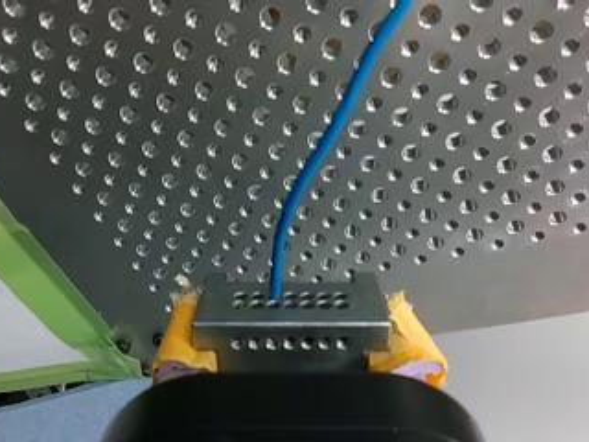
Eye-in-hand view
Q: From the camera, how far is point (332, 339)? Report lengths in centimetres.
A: Around 11cm.
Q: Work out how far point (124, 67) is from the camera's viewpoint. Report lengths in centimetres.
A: Around 25cm.
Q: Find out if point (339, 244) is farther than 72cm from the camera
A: Nope.
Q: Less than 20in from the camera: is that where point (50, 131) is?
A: Yep.
